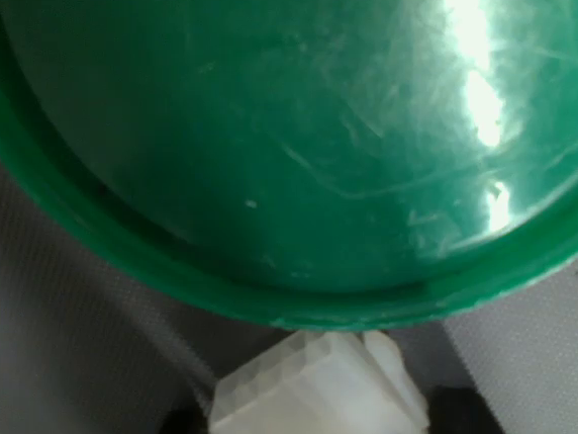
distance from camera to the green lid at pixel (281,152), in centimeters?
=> Roughly 7.4 centimeters.
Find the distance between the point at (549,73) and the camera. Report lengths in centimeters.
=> Around 7.0 centimeters.
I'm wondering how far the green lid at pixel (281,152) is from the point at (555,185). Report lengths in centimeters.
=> About 3.4 centimeters, straight-line.
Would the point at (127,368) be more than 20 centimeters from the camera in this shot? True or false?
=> false
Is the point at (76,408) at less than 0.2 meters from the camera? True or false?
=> true
